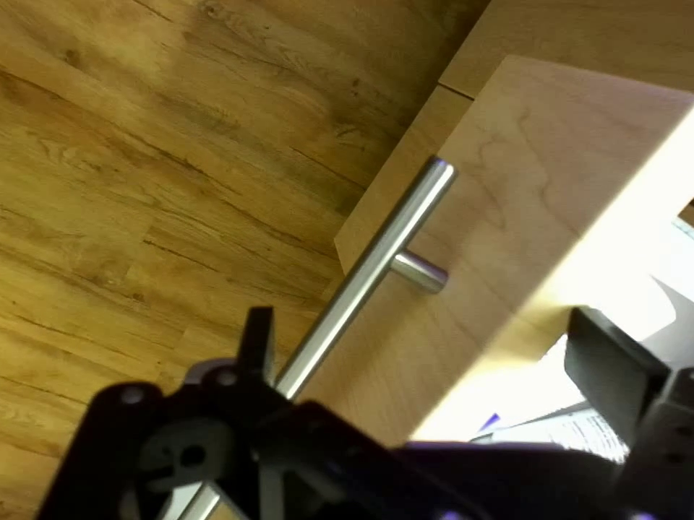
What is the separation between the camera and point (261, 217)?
3.235ft

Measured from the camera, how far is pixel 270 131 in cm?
92.1

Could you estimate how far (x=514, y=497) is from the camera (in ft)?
0.28

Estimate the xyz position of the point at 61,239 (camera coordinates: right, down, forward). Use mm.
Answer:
(-523, -38, 951)

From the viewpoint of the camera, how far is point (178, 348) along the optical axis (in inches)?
42.63

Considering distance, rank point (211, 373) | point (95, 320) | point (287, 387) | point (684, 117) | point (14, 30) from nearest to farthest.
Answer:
point (211, 373) < point (684, 117) < point (287, 387) < point (14, 30) < point (95, 320)

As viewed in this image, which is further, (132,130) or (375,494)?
(132,130)

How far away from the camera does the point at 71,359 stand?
3.474ft

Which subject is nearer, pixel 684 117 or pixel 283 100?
pixel 684 117

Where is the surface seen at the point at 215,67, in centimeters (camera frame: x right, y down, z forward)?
(-21.7, -31.7, 86.4)

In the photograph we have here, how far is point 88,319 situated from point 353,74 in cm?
68.9

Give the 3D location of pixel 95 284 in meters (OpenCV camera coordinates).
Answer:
(-0.483, 0.046, 0.997)

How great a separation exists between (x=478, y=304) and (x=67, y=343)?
3.507 ft

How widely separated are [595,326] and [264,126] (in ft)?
2.75

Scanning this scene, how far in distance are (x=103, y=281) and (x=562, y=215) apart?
0.99m

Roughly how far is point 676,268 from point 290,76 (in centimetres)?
79.7

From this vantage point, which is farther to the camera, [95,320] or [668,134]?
[95,320]

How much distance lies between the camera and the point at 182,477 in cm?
11.2

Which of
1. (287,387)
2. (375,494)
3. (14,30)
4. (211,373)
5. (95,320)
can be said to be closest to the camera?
(375,494)

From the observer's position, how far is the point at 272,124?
91.6 centimetres

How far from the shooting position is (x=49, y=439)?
3.732ft

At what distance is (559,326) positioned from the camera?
0.16 meters

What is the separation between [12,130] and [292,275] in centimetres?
54.4
